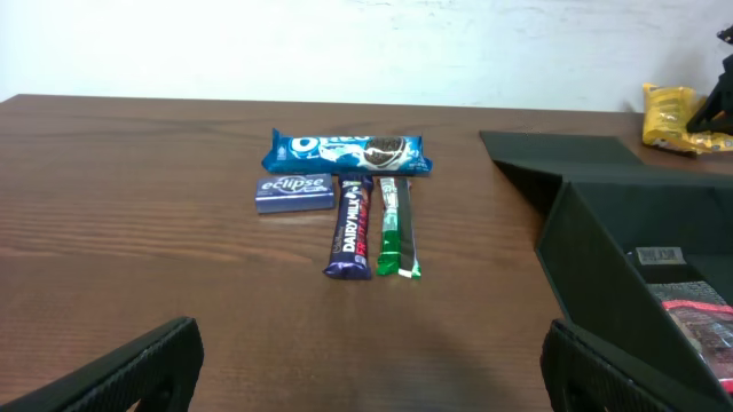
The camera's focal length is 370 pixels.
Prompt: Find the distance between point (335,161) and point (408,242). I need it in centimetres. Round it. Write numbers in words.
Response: thirteen centimetres

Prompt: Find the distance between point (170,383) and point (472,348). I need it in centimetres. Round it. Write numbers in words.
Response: twenty-three centimetres

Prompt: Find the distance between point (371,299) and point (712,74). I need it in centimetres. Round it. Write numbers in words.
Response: sixty-nine centimetres

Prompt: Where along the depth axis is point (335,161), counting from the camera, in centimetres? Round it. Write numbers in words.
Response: forty-one centimetres

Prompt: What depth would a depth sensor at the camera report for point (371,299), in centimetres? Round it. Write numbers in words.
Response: thirty centimetres

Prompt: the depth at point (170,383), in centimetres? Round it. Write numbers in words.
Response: eight centimetres

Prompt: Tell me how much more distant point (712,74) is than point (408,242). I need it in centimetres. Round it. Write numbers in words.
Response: twenty-six centimetres

